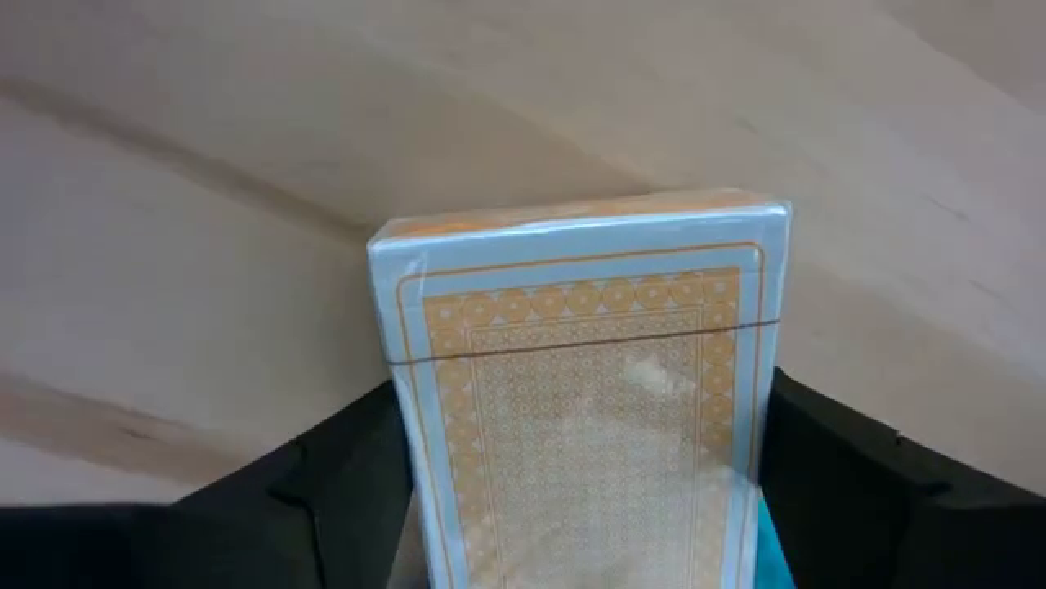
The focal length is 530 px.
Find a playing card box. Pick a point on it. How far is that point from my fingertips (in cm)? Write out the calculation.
Where the fingertips would meet: at (576, 392), depth ≈ 11.0 cm
Playing card box: at (582, 393), depth ≈ 8.5 cm
Ahead = object depth − fingertip depth = 8.5 − 11.0 = -2.5 cm
Right of the fingertips ≈ -0.1 cm
Down from the fingertips ≈ -0.4 cm
Distance = √(ahead² + right² + down²) = √((-2.5)² + (-0.1)² + (-0.4)²) = 2.5 cm
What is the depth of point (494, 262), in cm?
7.7
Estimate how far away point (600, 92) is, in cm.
9.3
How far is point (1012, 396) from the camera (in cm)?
12.9
